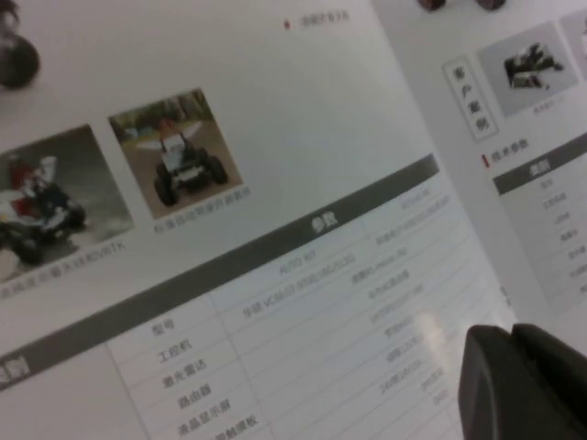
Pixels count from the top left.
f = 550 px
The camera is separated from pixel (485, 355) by 3.8 in.
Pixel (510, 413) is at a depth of 3.1 in.
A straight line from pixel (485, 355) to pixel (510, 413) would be 0.8 in long.
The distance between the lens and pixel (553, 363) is 3.7 in.
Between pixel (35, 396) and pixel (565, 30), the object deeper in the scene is pixel (565, 30).
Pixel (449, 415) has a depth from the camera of 8.6 in.
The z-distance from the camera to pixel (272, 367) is 7.6 in.
